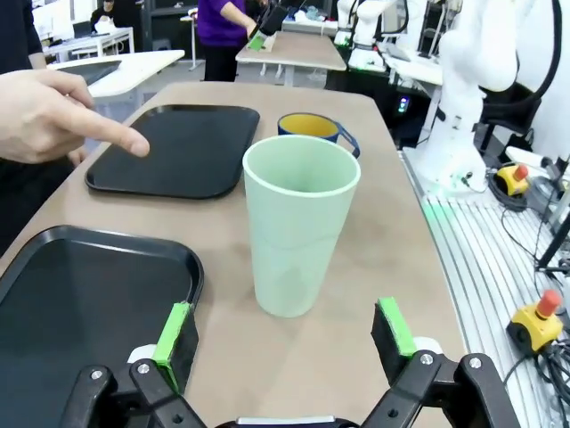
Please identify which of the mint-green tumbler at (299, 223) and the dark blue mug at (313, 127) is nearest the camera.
the mint-green tumbler
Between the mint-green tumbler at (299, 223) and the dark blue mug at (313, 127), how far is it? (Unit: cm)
roughly 24.5 cm
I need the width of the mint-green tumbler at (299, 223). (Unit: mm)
roughly 74 mm
